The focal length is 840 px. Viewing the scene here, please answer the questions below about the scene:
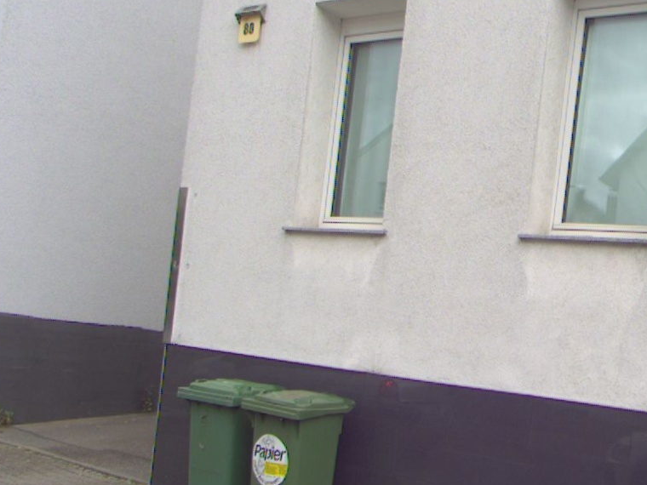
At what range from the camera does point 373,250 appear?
5.43m

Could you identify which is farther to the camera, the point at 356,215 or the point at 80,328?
the point at 80,328

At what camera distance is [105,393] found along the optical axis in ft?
31.5

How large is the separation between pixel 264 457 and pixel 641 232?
2.51 meters

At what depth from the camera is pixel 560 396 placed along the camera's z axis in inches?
172

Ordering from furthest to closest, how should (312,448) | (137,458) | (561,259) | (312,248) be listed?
(137,458), (312,248), (312,448), (561,259)

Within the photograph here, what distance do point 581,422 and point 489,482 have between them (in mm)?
656

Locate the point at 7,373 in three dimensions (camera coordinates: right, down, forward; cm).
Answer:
(-297, 125, 887)

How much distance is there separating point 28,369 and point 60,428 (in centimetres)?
64

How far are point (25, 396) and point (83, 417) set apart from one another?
66 cm

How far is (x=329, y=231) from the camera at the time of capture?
5.58 metres

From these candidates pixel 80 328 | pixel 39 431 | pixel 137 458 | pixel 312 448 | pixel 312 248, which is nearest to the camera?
pixel 312 448

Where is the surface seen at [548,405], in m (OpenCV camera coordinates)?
(1.21, 0.84, 4.37)

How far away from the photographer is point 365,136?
5.96m

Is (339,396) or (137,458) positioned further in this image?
(137,458)

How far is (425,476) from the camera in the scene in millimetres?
4851

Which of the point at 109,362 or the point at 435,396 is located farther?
the point at 109,362

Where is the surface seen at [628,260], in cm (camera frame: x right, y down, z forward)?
(159, 7, 423)

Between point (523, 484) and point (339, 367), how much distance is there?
153cm

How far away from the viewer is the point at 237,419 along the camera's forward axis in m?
5.25

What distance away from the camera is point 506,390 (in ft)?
15.1

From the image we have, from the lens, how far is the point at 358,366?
534 cm

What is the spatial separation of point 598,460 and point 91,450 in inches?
205
